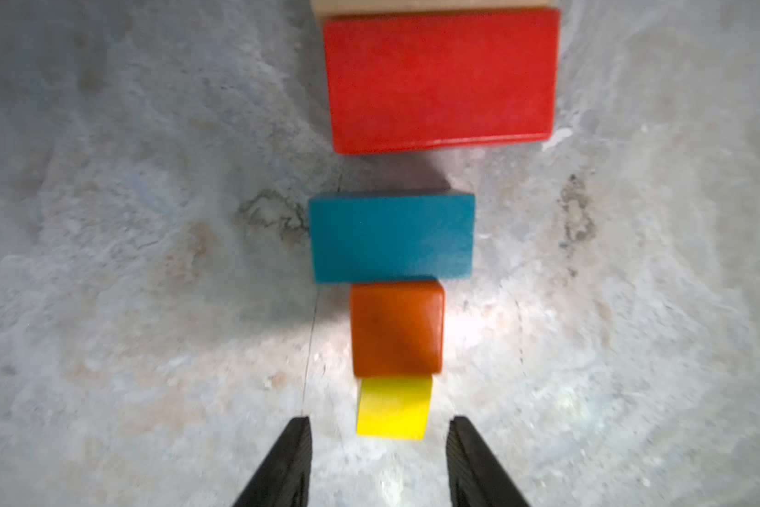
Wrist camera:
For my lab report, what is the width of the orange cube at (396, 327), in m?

0.029 metres

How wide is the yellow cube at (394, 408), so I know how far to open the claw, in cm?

2.5 centimetres

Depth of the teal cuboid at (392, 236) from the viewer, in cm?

9.4 centimetres

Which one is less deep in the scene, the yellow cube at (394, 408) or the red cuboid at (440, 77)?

The red cuboid

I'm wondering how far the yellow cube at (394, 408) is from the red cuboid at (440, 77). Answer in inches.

3.8 inches

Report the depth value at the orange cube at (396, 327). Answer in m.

0.097 metres

